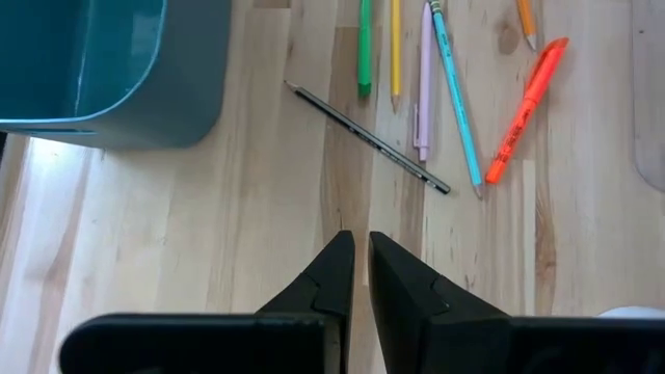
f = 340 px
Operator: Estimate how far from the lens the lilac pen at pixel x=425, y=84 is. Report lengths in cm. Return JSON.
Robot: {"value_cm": 29.0}
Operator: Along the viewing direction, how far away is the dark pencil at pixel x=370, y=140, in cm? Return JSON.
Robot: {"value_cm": 29.0}
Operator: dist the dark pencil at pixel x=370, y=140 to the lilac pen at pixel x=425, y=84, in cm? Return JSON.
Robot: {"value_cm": 6.8}
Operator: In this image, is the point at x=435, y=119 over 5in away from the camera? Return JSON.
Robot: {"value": true}
